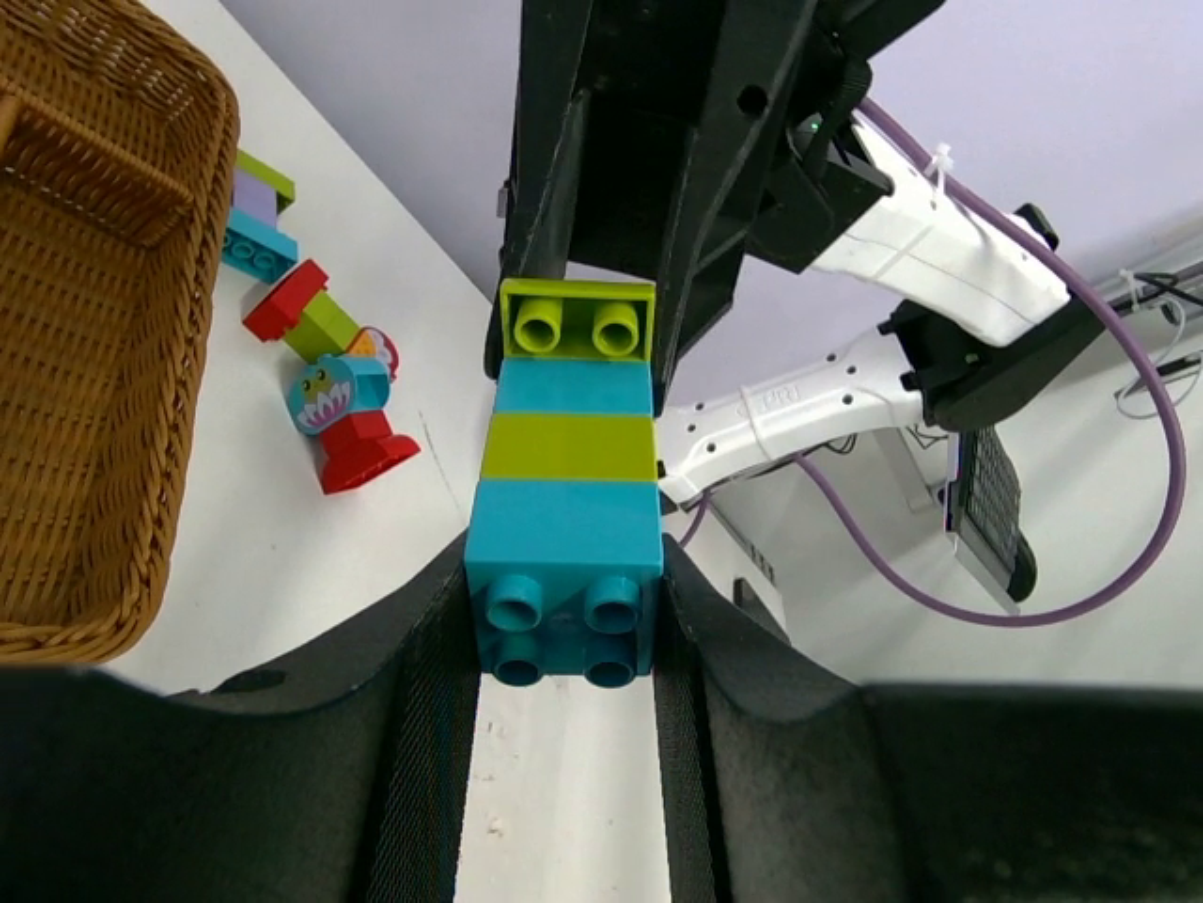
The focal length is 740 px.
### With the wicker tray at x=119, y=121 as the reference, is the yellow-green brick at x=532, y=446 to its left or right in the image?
Right.

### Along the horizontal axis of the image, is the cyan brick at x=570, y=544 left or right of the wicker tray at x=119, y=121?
Right.

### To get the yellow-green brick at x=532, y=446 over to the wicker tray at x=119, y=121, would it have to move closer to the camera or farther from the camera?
Farther.

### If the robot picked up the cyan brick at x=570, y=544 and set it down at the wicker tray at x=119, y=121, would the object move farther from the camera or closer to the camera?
Farther.

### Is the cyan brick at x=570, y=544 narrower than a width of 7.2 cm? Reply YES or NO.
YES.

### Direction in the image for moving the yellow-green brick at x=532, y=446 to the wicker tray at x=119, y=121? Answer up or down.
Up.

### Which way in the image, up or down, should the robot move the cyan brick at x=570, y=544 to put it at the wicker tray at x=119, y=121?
Up.

